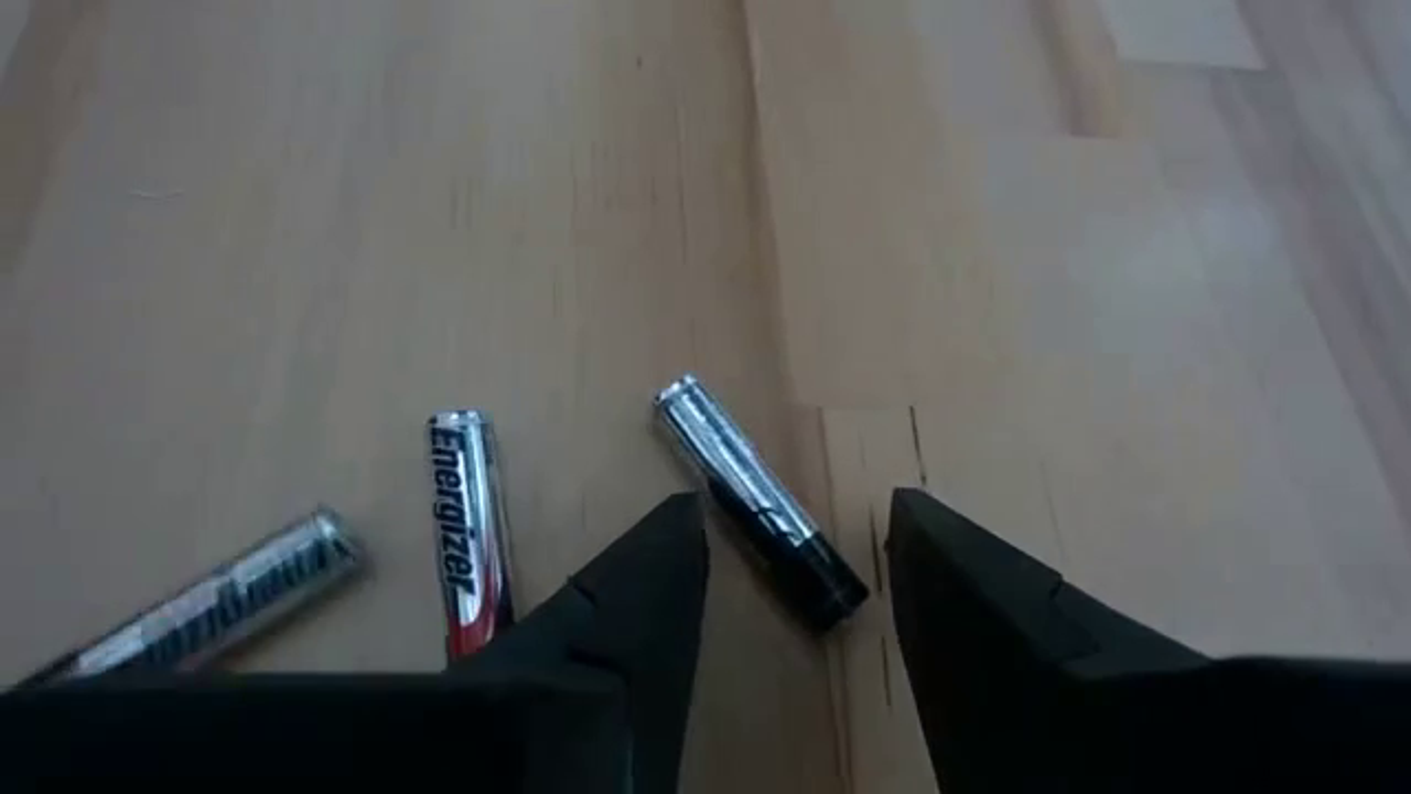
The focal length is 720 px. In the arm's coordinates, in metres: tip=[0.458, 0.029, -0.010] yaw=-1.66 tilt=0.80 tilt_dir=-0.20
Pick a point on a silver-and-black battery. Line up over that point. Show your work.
Silver-and-black battery: at (759, 497)
Where the gripper would land: (781, 520)
Error right in the image: about -0.005 m
Error up in the image: about 0.002 m
Image right, in the arm's axes = (cos(yaw), sin(yaw)) = (cos(-1.66), sin(-1.66)) = (-0.089, -0.996)
Image up, in the arm's axes = (-sin(yaw), cos(yaw)) = (0.996, -0.089)
Move = error right * image right + error up * image up = -0.005 * (-0.089, -0.996) + 0.002 * (0.996, -0.089) = (0.002, 0.005) m
Goal = tip + move = (0.458, 0.029) + (0.002, 0.005) = (0.460, 0.034) m
Distance to move = sqrt(0.002^2 + 0.005^2) = 0.005 m
Lined up to begin with (within 0.02 m)? 0.005 < 0.02, so yes
